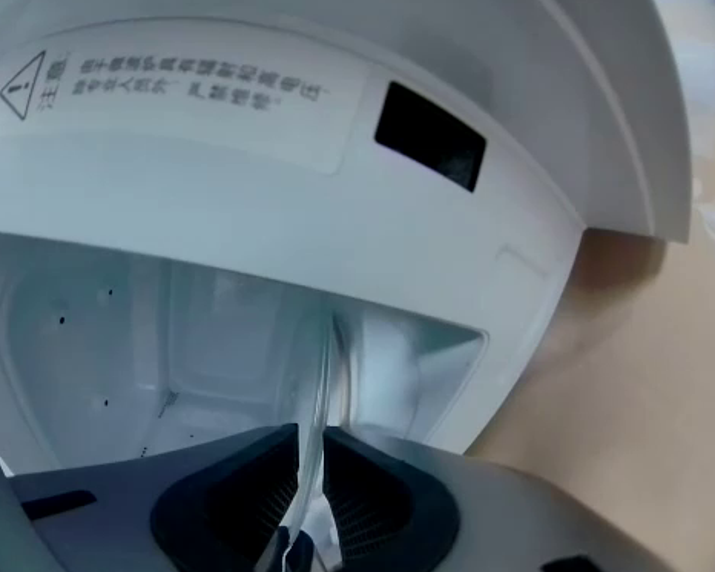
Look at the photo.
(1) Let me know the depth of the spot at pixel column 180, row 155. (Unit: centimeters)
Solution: 2.5 cm.
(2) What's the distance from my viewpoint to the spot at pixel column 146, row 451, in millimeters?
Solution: 163 mm.
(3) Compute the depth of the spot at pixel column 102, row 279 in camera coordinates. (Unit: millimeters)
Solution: 122 mm.
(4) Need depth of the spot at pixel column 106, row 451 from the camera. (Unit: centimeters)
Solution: 10.6 cm.
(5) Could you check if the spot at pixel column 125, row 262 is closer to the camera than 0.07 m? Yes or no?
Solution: No.
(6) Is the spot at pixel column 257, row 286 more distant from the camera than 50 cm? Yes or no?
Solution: No.
